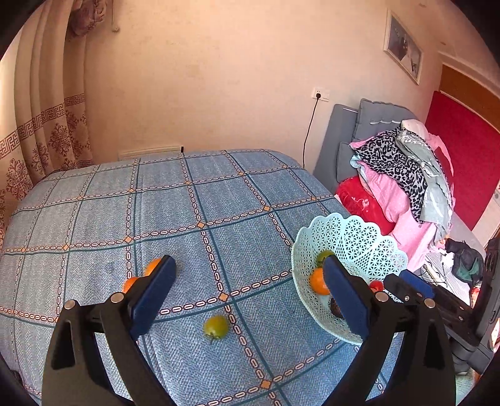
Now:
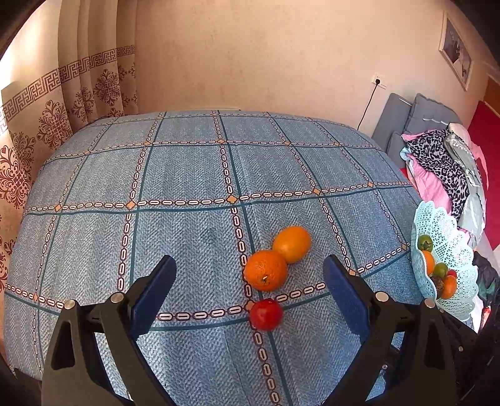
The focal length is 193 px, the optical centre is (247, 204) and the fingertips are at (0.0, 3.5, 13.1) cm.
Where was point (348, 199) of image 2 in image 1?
[235, 227]
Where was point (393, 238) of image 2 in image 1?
[286, 258]
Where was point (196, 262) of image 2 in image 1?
[100, 286]
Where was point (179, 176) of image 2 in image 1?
[96, 224]
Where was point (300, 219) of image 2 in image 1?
[178, 251]
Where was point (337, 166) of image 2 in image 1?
[232, 197]
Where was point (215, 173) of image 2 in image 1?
[120, 219]
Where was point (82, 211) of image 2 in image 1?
[38, 252]
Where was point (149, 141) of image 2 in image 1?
[81, 195]
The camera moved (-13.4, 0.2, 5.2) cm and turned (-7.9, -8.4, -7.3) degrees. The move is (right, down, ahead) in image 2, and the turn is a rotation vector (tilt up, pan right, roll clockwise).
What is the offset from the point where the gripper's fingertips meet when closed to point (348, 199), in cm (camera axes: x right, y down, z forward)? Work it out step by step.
Same point in image 1: (235, 227)
Lens distortion: too large to triangulate
Depth ≈ 27.2 cm
Right of the camera ≈ 15.7 cm
Down from the camera ≈ -0.9 cm
From the fingertips = (right, down, depth) − fingertips = (15.7, -0.9, 27.2) − (0.0, 3.5, 13.1) = (15.7, -4.4, 14.1) cm
If I closed now, would that point be between the fingertips? no
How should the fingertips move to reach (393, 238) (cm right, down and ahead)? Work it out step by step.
Same point in image 1: (286, 258)
Lens distortion: too large to triangulate
Depth ≈ 23.4 cm
Right of the camera ≈ 22.7 cm
Down from the camera ≈ 5.2 cm
From the fingertips = (right, down, depth) − fingertips = (22.7, 5.2, 23.4) − (0.0, 3.5, 13.1) = (22.7, 1.7, 10.3) cm
If I closed now, would that point be between the fingertips? no
